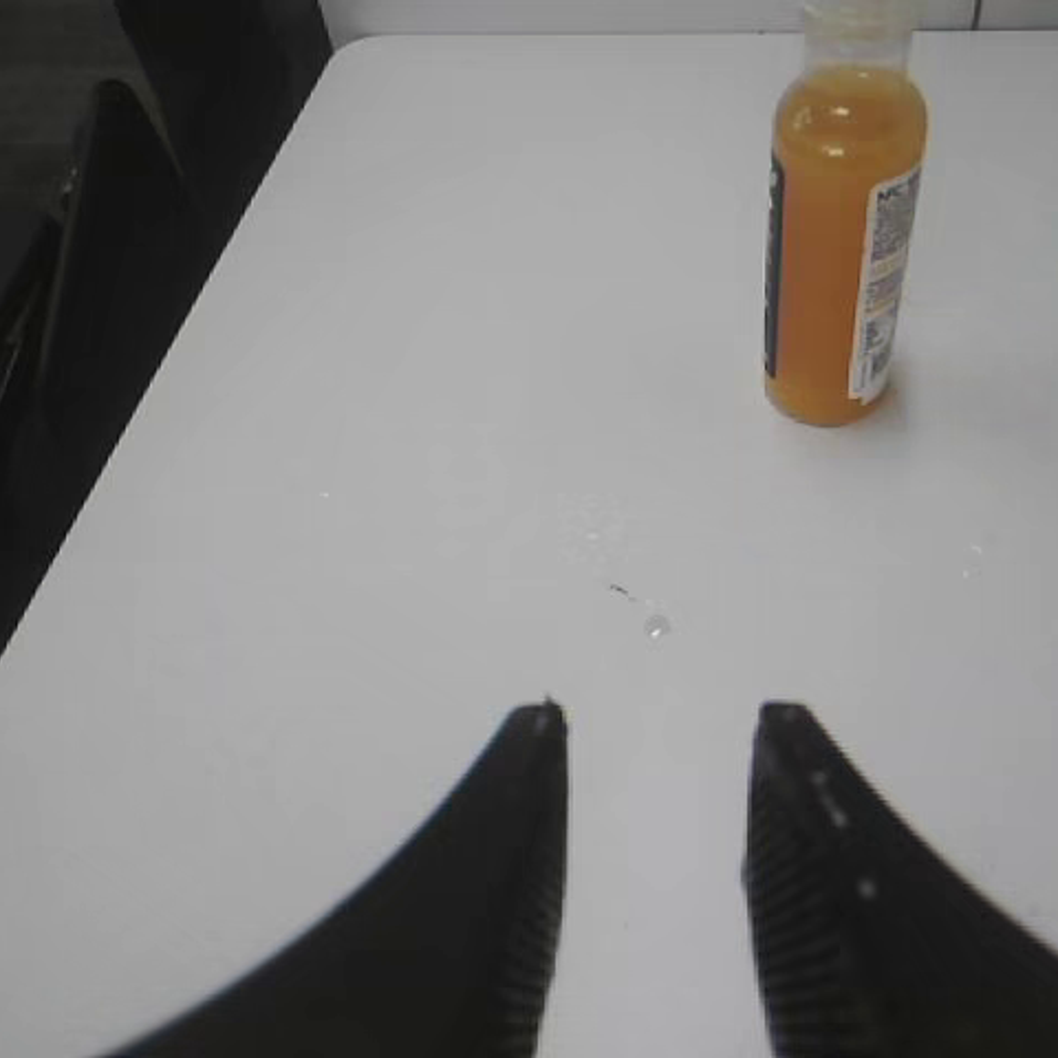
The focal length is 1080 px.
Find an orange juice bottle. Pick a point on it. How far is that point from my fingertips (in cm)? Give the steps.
Where the fingertips would meet: at (654, 789), depth ≈ 12.0 cm
Orange juice bottle: at (838, 245), depth ≈ 37.2 cm
Forward = object depth - fingertip depth = 37.2 - 12.0 = 25.2 cm
Right of the fingertips ≈ 6.8 cm
Down from the fingertips ≈ -11.8 cm
Distance = √(forward² + right² + down²) = √(25.2² + 6.8² + (-11.8)²) = 28.6 cm
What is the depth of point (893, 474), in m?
0.433
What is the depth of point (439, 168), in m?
0.587
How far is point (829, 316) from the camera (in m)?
0.401
